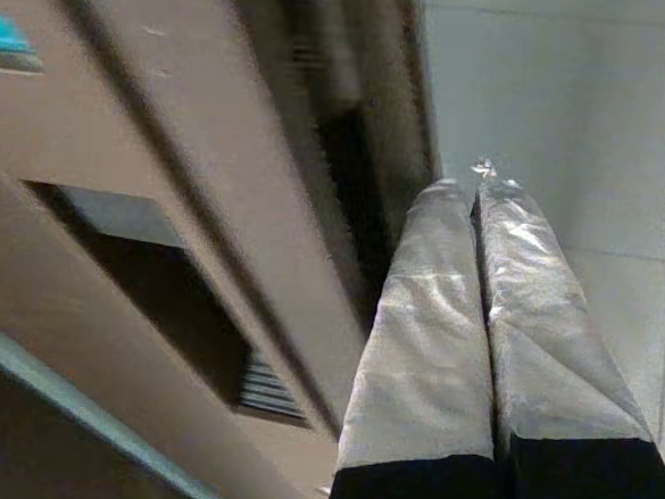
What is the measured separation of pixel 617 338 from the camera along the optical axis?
117.0 centimetres

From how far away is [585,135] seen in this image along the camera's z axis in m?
1.371

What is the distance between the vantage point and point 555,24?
1.522m

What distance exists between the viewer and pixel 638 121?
4.470 feet

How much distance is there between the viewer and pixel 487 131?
1.425m
